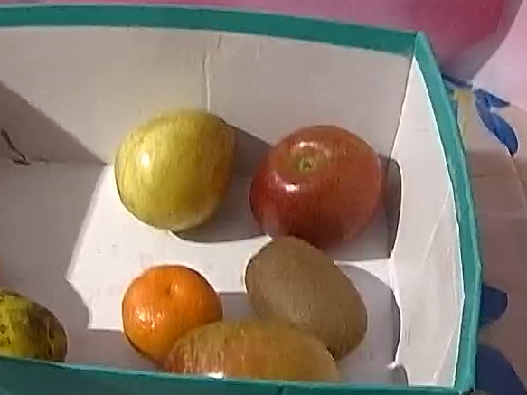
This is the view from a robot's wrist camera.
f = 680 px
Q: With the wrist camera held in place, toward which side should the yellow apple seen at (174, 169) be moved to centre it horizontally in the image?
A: right
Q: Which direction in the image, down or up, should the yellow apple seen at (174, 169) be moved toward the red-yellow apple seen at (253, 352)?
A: down
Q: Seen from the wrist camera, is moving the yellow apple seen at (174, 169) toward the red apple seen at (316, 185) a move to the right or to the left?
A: right
